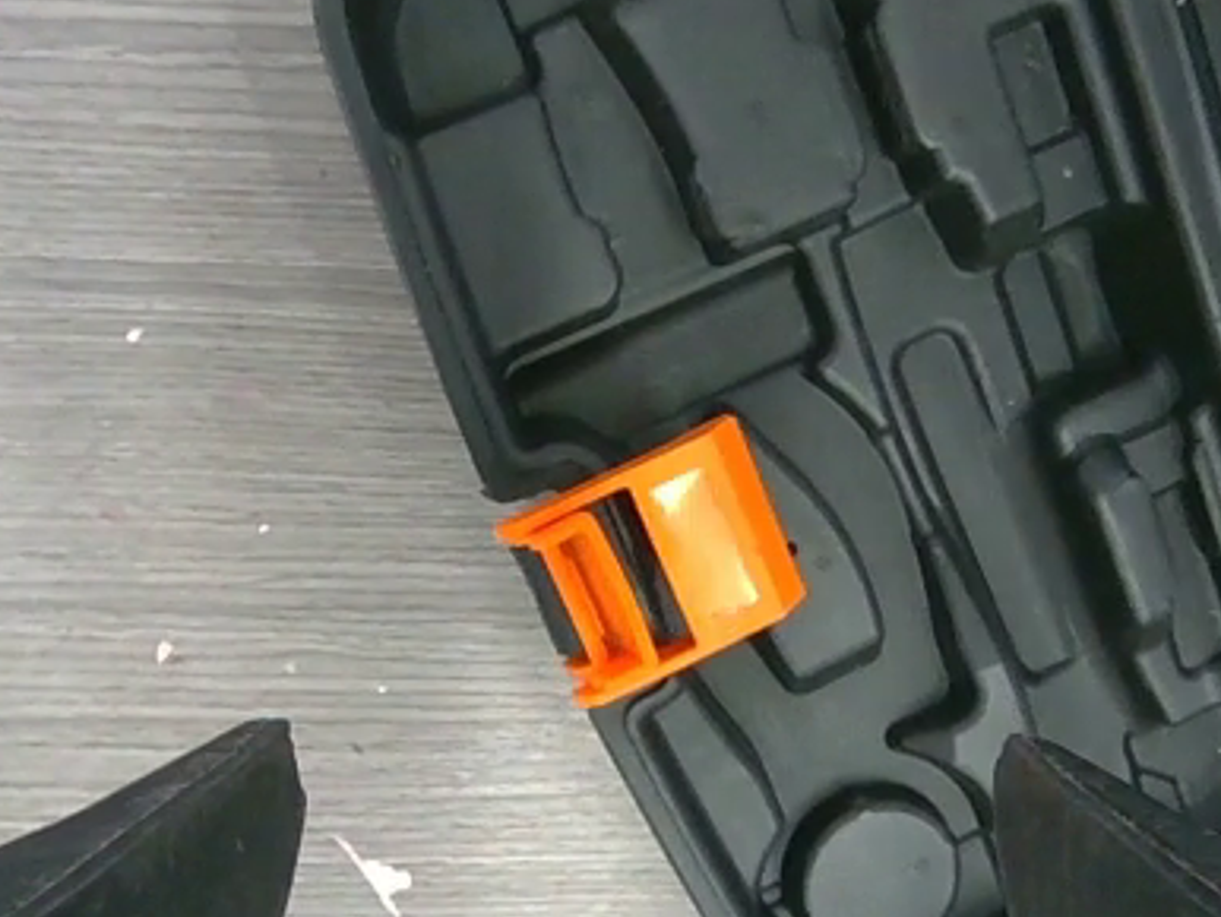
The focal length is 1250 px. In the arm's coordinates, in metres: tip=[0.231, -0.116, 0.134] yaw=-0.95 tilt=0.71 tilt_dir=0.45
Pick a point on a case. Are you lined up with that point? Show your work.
Case: pixel (1156, 235)
Where the gripper would land if it went straight down: (592, 637)
Offset right in the image ≈ 0.114 m
Offset up in the image ≈ 0.073 m
Image right, in the arm's axes = (cos(yaw), sin(yaw)) = (cos(-0.95), sin(-0.95)) = (0.582, -0.813)
Image up, in the arm's axes = (-sin(yaw), cos(yaw)) = (0.813, 0.582)
Move = offset right * image right + offset up * image up = 0.114 * (0.582, -0.813) + 0.073 * (0.813, 0.582) = (0.126, -0.050) m
Goal = tip + move = (0.231, -0.116) + (0.126, -0.050) = (0.357, -0.166) m
Distance to move = sqrt(0.126^2 + (-0.050)^2) = 0.136 m
Lined up (within 0.02 m)? 0.136 >= 0.02, so no
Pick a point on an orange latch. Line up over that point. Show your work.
Orange latch: pixel (700, 498)
Where the gripper would land if it went straight down: (592, 637)
Offset right in the image ≈ 0.018 m
Offset up in the image ≈ 0.024 m
Image right, in the arm's axes = (cos(yaw), sin(yaw)) = (cos(-0.95), sin(-0.95)) = (0.582, -0.813)
Image up, in the arm's axes = (-sin(yaw), cos(yaw)) = (0.813, 0.582)
Move = offset right * image right + offset up * image up = 0.018 * (0.582, -0.813) + 0.024 * (0.813, 0.582) = (0.030, -0.001) m
Goal = tip + move = (0.231, -0.116) + (0.030, -0.001) = (0.261, -0.117) m
Distance to move = sqrt(0.030^2 + (-0.001)^2) = 0.030 m
Lined up before moving (within 0.02 m)? 0.030 >= 0.02, so no
